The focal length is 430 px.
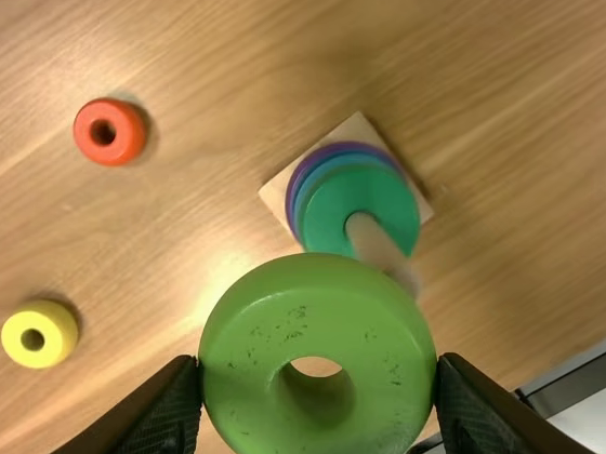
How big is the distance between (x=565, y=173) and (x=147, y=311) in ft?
1.030

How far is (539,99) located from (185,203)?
0.825ft

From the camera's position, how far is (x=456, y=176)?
290 millimetres

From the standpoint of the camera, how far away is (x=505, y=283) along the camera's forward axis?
303 mm

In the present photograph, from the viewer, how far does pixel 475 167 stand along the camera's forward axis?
0.947ft

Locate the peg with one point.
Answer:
(378, 242)

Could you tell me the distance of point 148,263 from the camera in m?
0.306

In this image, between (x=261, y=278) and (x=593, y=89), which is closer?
(x=261, y=278)

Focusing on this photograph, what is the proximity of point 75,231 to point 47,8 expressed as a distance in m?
0.148

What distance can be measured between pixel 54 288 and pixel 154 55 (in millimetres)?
182

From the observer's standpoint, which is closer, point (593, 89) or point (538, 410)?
point (593, 89)

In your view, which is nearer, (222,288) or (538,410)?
(222,288)

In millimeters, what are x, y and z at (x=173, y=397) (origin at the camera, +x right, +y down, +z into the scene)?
(-24, 32, 79)

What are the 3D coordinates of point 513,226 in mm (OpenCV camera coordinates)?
(149, 0, 296)

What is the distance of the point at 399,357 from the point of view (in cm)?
8.2

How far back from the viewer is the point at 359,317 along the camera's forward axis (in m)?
0.081

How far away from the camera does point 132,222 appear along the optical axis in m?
0.301

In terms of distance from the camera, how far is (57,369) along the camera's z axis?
323mm
